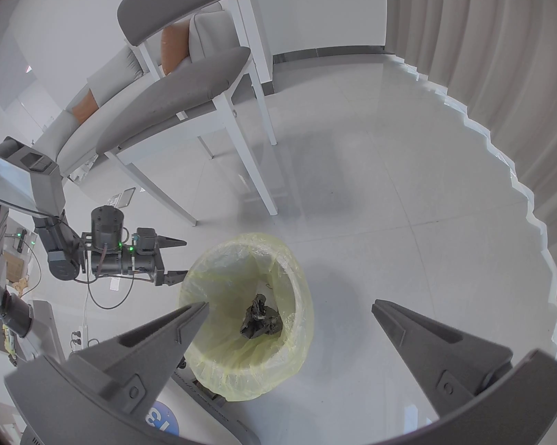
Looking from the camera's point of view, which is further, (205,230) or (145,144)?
(205,230)

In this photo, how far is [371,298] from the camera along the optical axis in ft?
1.414

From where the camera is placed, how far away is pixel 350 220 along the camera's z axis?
21.34 inches

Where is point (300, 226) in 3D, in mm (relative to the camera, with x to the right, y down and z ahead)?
(70, 13, 575)

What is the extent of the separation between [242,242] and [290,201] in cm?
34.6

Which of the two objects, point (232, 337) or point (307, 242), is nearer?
point (232, 337)

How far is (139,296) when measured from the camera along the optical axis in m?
0.598

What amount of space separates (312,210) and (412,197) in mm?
360

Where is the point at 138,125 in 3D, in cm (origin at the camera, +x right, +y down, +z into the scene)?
(-28.0, -18.8, 27.3)

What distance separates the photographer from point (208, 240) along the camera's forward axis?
637 millimetres

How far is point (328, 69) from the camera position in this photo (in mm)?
1102

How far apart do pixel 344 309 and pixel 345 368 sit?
16.3 centimetres

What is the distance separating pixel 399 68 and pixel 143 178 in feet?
6.175

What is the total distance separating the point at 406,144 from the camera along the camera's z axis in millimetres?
621

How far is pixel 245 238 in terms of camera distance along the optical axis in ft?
1.064

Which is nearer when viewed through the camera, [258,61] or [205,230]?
[205,230]

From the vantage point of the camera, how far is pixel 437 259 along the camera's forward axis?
0.414 metres

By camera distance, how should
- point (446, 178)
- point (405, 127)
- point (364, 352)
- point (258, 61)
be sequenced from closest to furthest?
1. point (364, 352)
2. point (446, 178)
3. point (405, 127)
4. point (258, 61)

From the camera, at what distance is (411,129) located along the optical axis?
65.1 cm

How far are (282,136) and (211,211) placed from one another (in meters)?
0.479

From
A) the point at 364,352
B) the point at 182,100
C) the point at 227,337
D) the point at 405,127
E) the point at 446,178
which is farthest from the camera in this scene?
the point at 405,127

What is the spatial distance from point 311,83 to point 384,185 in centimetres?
95.8

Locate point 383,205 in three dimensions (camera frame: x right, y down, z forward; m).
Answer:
(0.348, -0.055, 0.534)
